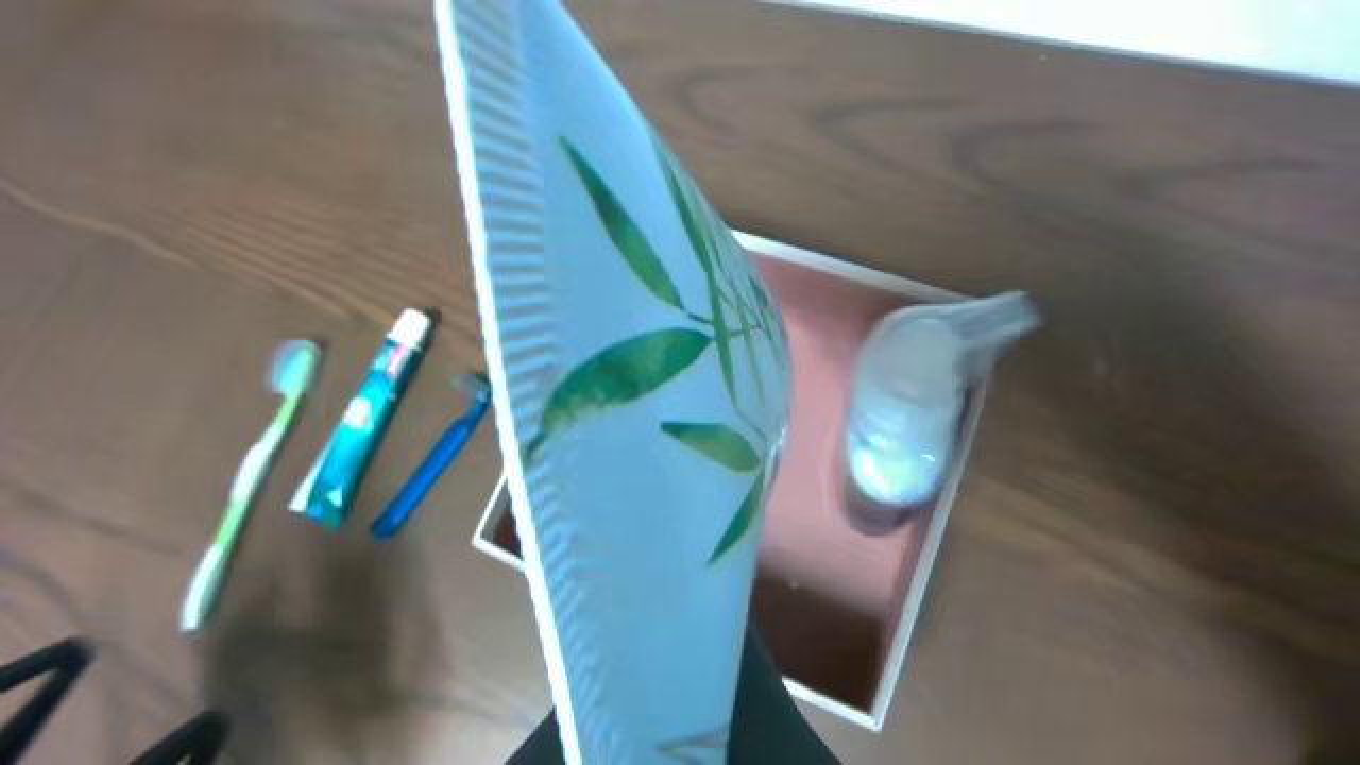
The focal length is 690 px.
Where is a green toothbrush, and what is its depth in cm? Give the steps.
Location: (300, 353)
Edges: (197, 629), (303, 340)
Size in pixels = √((303 - 197)² + (629 - 340)²) = 308 px
Actual size ≈ 18.8 cm
Distance = focal length · actual size / size in pixels = 690 · 18.8 / 308 = 42.1 cm
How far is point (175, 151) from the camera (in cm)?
56.5
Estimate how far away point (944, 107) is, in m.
0.462
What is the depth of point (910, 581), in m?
0.293
